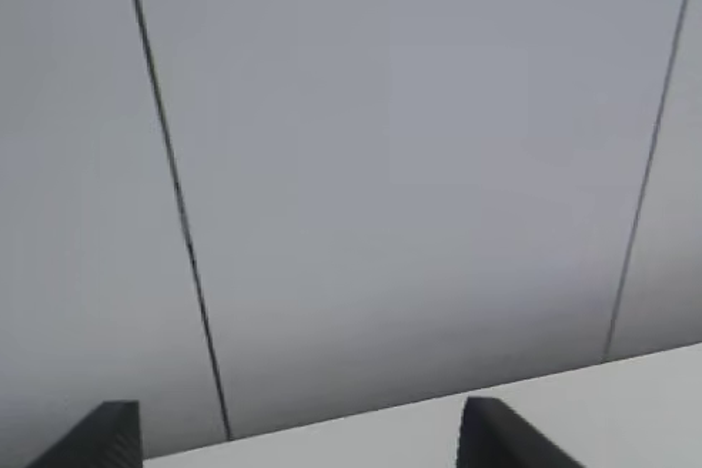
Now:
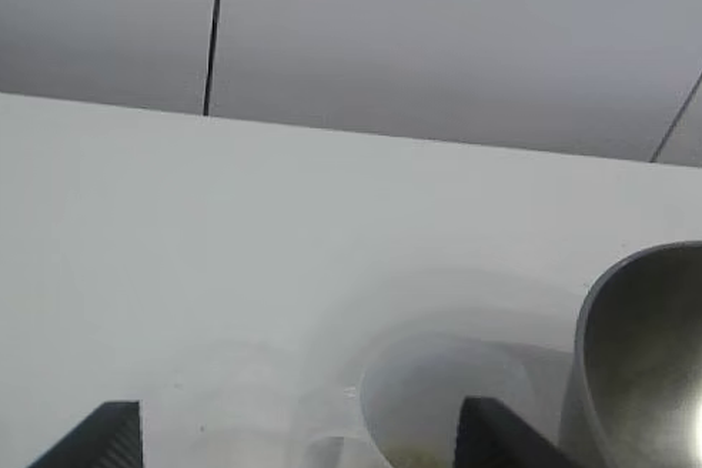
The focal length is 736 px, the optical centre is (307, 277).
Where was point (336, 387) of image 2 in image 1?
out of view
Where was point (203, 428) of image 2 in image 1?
out of view
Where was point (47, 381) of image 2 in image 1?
out of view
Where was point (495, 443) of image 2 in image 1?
on the gripper
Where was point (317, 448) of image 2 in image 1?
out of view
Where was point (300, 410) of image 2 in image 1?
out of view
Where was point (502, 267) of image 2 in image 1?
out of view
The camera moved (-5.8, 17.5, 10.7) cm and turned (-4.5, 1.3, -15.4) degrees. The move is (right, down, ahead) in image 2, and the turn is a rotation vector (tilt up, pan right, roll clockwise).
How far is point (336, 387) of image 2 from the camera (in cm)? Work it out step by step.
Same point in image 1: out of view, so can't triangulate
Estimated depth ≈ 33.8 cm
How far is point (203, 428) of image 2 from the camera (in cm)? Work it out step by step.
Same point in image 1: out of view, so can't triangulate
Estimated depth ≈ 30.9 cm
